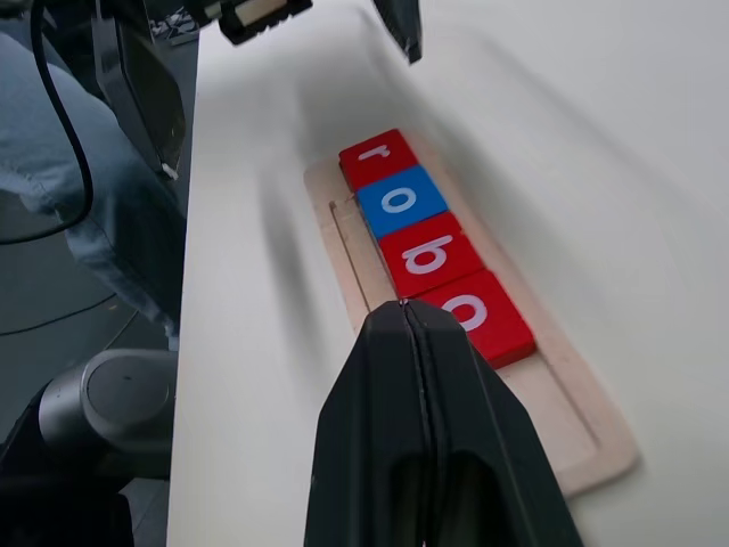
Prompt: Say which is more distant from the camera: pixel (223, 423) or pixel (119, 392). Reply in plain English.
Response: That's pixel (119, 392).

Prompt: Say which is more distant from the camera: pixel (172, 128) or pixel (74, 418). Reply in plain English.
Response: That's pixel (74, 418).

Prompt: Say which is more distant from the camera: pixel (148, 396) or pixel (635, 342). Reply in plain English.
Response: That's pixel (148, 396).

Prompt: From where this photo was taken, how far away is pixel (134, 138)? Reply in plain English.
Response: Around 12.9 cm.

Prompt: Find the distance between pixel (134, 138) and pixel (223, 423). Reply in plain English.
Response: About 9.9 cm.

Prompt: Checking: how far is pixel (635, 342) from pixel (148, 396)? Reply in plain English.
Response: The distance is about 29.9 cm.

